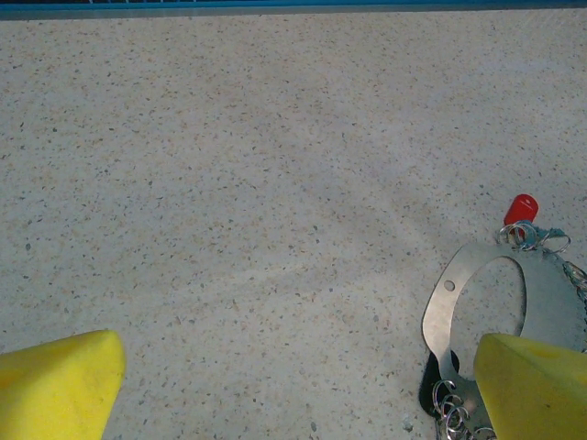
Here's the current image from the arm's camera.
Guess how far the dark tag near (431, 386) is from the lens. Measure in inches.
approximately 9.8 in
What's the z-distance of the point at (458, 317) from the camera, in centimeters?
approximately 27.5 cm
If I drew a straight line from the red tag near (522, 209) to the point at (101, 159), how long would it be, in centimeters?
approximately 37.2 cm
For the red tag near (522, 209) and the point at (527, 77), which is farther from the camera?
the point at (527, 77)
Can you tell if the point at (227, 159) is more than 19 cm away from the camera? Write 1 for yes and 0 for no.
1
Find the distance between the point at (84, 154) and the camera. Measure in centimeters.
approximately 29.2 cm
